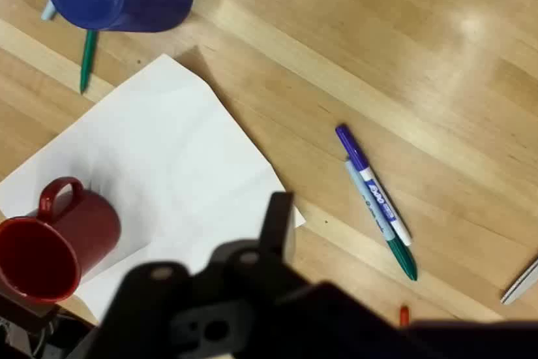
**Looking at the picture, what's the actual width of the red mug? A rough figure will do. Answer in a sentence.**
Edge to edge, the red mug spans 7 cm.

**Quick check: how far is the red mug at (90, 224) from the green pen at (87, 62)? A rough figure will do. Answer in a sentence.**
The straight-line distance between the red mug and the green pen is 16 cm.

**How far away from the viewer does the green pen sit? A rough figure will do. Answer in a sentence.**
The distance between the lens and the green pen is 45 cm.

